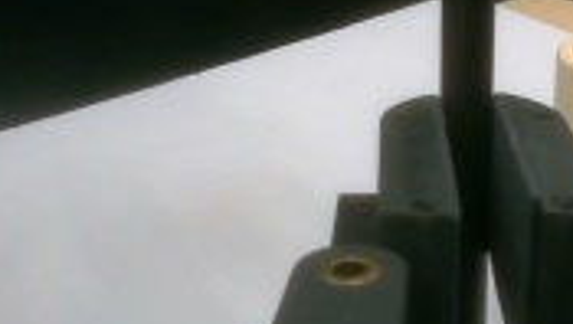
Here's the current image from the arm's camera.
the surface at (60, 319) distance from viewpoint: 12.9 in.
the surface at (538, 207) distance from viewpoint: 2.9 in.
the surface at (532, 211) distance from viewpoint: 2.9 in.
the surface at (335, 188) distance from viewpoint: 14.9 in.
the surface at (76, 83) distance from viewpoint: 27.6 in.
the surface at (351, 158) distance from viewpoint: 15.7 in.
